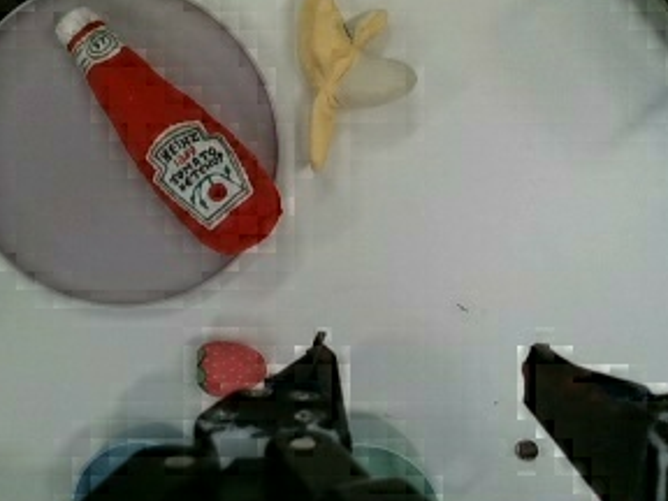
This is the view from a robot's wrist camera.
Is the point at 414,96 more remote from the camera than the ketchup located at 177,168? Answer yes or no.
Yes.
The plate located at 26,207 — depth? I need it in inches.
Approx. 21.5 in.
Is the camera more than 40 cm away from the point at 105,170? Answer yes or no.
Yes.
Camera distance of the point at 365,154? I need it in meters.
Approx. 0.582 m.
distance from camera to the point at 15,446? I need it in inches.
Approx. 21.6 in.
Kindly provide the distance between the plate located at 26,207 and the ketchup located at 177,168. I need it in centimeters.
Approx. 14.5 cm.
